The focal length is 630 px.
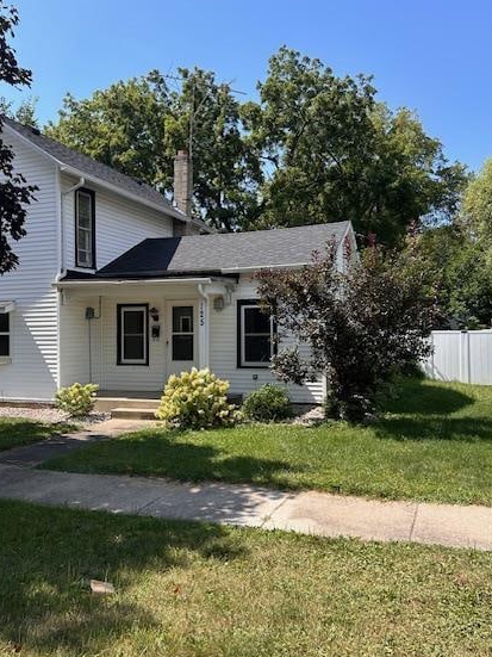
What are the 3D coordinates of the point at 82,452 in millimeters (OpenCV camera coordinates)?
(-2310, 1753, 8811)

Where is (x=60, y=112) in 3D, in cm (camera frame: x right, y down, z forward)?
(-1013, -1175, 3382)

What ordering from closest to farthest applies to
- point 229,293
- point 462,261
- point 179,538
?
point 179,538 < point 229,293 < point 462,261

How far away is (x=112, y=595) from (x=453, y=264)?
70.7 feet

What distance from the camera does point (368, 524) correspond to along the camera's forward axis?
5526mm

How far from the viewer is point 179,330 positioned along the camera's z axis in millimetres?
14665

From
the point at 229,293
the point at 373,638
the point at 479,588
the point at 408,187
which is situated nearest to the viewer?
the point at 373,638

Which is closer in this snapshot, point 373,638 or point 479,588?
point 373,638

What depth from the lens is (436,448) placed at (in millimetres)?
8228

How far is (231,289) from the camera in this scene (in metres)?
13.6

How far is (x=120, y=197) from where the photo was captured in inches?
638

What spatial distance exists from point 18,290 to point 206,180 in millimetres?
18329

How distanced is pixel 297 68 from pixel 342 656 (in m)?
30.5

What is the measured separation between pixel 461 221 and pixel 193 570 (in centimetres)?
3929

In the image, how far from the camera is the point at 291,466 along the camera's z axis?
755cm

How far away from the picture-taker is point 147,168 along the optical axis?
31.8 metres

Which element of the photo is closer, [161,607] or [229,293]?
[161,607]

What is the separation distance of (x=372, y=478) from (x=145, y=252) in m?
10.9

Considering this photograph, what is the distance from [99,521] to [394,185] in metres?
25.4

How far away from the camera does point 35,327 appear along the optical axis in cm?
1433

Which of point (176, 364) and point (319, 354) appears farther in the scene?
point (176, 364)

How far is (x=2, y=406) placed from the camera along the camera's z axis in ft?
47.7

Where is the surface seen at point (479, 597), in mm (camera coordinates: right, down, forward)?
(1450, 1673, 3928)
